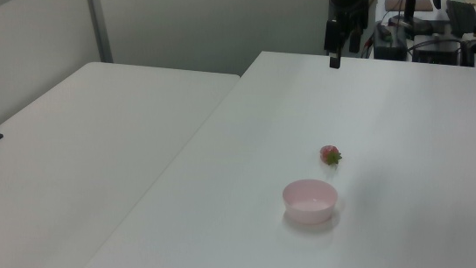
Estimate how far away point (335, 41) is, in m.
1.048
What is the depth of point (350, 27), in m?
1.066
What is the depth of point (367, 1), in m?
1.041
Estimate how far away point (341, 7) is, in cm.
104.0
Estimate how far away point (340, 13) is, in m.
1.047
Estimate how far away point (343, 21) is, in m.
1.051
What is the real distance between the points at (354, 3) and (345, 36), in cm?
6.6
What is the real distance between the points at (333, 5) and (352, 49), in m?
0.139
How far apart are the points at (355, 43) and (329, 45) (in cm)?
11.8
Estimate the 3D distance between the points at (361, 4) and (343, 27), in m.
0.054
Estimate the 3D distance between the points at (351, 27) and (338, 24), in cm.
4.9
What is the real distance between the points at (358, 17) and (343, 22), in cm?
4.9
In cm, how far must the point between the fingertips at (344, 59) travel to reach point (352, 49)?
4.4
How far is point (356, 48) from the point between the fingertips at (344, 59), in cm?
4.5
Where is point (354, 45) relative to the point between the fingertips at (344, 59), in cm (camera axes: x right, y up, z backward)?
2.6, 3.4, -1.6
